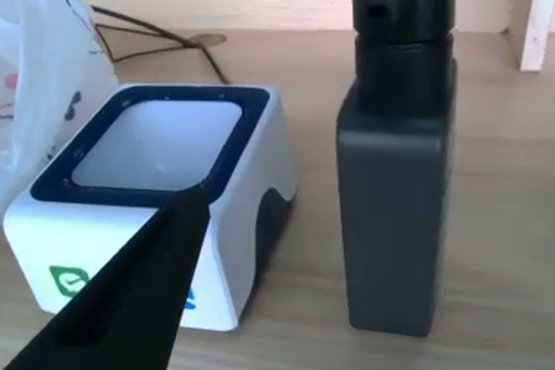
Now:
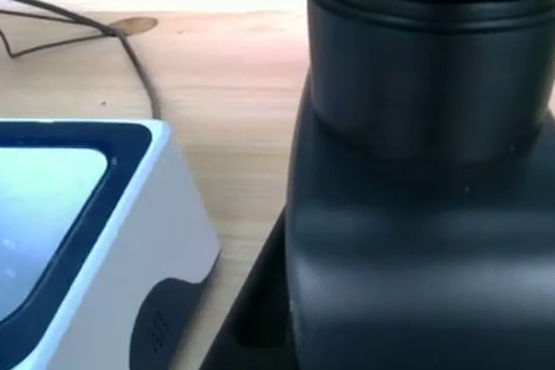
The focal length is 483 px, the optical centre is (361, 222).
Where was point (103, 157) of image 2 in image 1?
[238, 107]
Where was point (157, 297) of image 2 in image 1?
[269, 197]
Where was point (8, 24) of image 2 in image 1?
[109, 37]
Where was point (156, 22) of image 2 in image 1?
[225, 38]
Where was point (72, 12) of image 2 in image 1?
[161, 29]
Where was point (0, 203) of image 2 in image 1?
[172, 133]
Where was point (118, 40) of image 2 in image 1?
[199, 50]
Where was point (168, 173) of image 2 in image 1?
[278, 120]
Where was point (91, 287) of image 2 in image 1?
[245, 172]
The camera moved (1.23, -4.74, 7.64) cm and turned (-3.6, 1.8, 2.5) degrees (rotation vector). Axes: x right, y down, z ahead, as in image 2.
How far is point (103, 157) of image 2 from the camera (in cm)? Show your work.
In image 1: (238, 107)
Lens distortion: small
Without the rotation = (238, 107) rotated by (3.6, -1.8, -2.5) degrees = (214, 79)
Disparity in x = 214 - 103 = 111 px
Pixels from centre = 214 - 361 = -147 px
Depth = (focal length × move right - pixels from centre × move ahead) / disparity = (483 × 1.23 - (-147) × 7.64) / 111 = (594.09 - (-1123.08)) / 111 = 1717.17 / 111 = 15.5 cm
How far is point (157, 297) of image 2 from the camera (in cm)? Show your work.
In image 1: (269, 197)
Lens distortion: small
Without the rotation = (269, 197) rotated by (3.6, -1.8, -2.5) degrees = (251, 171)
Disparity in y = 171 - 297 = -126 px
Pixels from centre = 171 - 222 = -51 px
Depth = (focal length × move down - pixels from centre × move ahead) / disparity = (483 × (-4.74) - (-51) × 7.64) / (-126) = (-2289.42 - (-389.64)) / (-126) = -1899.78 / (-126) = 15.1 cm
